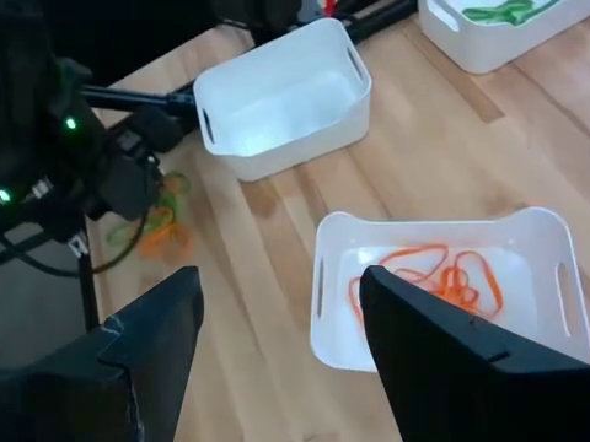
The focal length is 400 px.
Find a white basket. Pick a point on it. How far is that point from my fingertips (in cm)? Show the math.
Where the fingertips would meet: pixel (287, 287), depth ≈ 10.9 cm
White basket: pixel (283, 97), depth ≈ 54.9 cm
Ahead = object depth - fingertip depth = 54.9 - 10.9 = 44.0 cm
Right of the fingertips ≈ 3.7 cm
Down from the fingertips ≈ -18.5 cm
Distance = √(ahead² + right² + down²) = √(44.0² + 3.7² + (-18.5)²) = 47.9 cm
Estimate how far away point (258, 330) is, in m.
0.433
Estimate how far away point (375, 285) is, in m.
0.096
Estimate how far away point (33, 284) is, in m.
1.642
